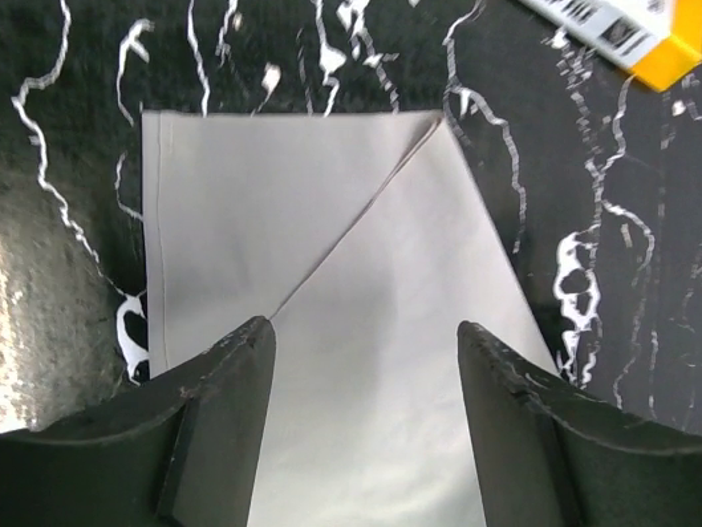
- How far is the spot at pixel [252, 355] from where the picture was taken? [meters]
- About 0.122 m from the camera.
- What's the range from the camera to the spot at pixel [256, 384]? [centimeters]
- It's about 12.8 cm away.
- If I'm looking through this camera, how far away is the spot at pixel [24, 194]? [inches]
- It's about 5.5 in away.
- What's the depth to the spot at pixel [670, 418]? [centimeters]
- It's 25.0 cm away.
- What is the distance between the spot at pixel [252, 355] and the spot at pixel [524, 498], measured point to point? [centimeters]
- Close to 6.6 cm.
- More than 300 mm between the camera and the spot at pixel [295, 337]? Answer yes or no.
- No
